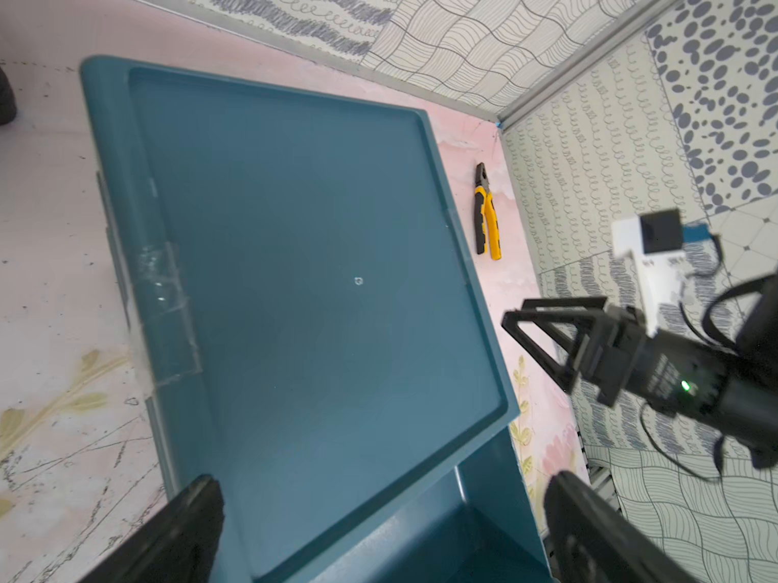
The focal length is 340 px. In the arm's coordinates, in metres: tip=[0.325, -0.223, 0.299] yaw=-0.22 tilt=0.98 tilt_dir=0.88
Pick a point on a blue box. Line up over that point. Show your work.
Blue box: at (305, 265)
Spot straight below the gripper: (306, 475)
Gap right in the picture: about -0.010 m
Gap up in the picture: about 0.084 m
Picture right, in the arm's axes = (cos(yaw), sin(yaw)) = (cos(-0.22), sin(-0.22)) = (0.976, -0.218)
Picture up, in the arm's axes = (-sin(yaw), cos(yaw)) = (0.218, 0.976)
Move = gap right * picture right + gap up * picture up = -0.010 * (0.976, -0.218) + 0.084 * (0.218, 0.976) = (0.009, 0.084) m
Goal = tip + move = (0.325, -0.223) + (0.009, 0.084) = (0.334, -0.139) m
Distance to move = sqrt(0.009^2 + 0.084^2) = 0.084 m
Lined up to begin with (within 0.02 m)? 0.084 >= 0.02, so no
